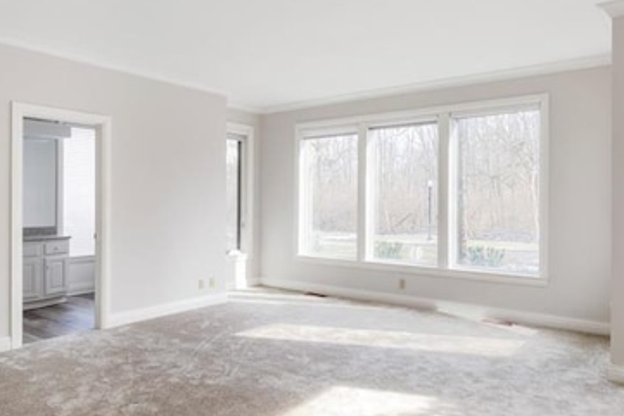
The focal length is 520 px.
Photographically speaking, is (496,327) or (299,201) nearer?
(496,327)

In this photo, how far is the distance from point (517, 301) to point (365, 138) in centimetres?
269

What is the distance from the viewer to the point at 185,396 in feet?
10.7

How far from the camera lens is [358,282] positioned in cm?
692

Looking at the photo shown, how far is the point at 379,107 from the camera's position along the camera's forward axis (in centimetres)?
676

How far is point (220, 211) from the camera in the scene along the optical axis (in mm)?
6440

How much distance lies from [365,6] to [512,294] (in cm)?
354

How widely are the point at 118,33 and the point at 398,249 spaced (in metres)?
4.12

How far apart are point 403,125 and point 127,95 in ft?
11.0

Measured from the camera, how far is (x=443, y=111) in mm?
6237

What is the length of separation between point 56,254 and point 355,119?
14.2 feet

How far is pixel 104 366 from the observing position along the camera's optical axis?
3.80 meters

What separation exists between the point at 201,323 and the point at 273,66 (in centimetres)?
277

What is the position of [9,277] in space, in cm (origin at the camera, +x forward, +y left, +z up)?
(419, 259, -59)

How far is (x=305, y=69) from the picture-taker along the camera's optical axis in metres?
5.57

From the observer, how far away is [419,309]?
20.6ft

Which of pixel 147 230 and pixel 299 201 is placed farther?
pixel 299 201

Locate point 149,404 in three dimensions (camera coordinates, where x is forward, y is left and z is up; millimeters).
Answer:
(3088, 1017, -1231)

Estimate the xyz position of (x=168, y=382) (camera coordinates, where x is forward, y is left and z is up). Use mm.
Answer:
(3505, 1014, -1231)

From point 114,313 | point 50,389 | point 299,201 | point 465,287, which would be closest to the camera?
point 50,389

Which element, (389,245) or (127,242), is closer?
(127,242)

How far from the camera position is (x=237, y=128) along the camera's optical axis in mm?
7525

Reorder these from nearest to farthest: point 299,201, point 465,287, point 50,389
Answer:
point 50,389
point 465,287
point 299,201
